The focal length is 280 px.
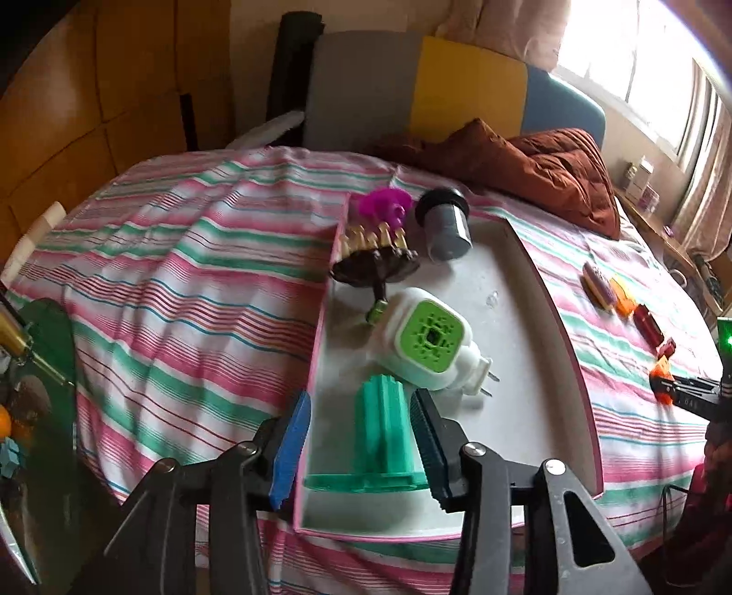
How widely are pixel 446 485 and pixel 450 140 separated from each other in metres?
0.46

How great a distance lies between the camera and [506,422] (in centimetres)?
16.5

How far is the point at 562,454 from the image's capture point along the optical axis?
0.15m

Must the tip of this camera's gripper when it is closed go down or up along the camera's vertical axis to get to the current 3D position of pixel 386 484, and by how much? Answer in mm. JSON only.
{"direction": "down", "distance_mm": 37}

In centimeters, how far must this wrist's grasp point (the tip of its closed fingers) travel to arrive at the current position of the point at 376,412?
1.6

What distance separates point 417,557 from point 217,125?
4.872 feet

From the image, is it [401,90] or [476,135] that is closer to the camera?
[476,135]

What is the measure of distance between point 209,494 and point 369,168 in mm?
448

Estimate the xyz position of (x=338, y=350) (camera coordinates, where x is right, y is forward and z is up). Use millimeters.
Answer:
(-15, 194, -22)

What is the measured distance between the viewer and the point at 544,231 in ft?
1.14

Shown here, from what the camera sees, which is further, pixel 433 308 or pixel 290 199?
pixel 290 199

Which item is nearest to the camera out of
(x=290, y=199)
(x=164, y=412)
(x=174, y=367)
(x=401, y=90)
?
(x=164, y=412)

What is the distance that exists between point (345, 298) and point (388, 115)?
0.87 metres

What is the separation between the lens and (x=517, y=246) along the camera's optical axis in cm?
25.8

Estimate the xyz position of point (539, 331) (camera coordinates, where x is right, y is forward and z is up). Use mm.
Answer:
(159, 213, -10)

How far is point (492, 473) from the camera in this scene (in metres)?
0.06

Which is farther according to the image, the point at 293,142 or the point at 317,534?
the point at 293,142

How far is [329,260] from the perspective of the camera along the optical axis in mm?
258

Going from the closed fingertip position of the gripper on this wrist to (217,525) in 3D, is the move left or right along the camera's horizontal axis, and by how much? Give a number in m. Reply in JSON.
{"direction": "left", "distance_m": 0.032}

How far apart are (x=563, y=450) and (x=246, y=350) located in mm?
246

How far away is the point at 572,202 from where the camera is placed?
0.37m

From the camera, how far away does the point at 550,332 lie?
200 millimetres

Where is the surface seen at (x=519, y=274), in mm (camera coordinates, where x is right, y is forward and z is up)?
(162, 251, 45)

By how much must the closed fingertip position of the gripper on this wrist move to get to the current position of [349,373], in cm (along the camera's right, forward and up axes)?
(-0.6, 5.3, -0.1)

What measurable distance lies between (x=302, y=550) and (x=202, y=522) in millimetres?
61

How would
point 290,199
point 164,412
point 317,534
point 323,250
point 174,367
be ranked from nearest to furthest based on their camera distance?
point 317,534 < point 164,412 < point 174,367 < point 323,250 < point 290,199

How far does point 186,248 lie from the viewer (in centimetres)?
25.3
